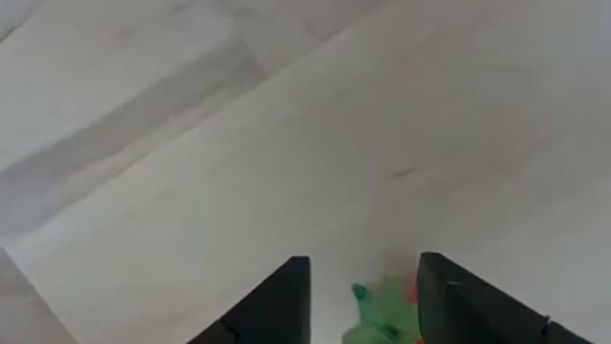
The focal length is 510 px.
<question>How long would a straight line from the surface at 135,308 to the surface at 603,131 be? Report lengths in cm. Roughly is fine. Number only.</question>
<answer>14</answer>
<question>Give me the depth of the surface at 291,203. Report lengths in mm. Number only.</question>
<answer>143</answer>
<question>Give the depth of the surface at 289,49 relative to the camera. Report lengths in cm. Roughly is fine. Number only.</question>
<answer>13</answer>
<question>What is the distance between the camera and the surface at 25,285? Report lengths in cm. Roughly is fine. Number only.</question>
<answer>17</answer>
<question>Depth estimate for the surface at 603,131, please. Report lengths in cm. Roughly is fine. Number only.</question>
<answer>13</answer>
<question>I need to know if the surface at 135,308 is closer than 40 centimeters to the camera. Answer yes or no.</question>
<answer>yes</answer>
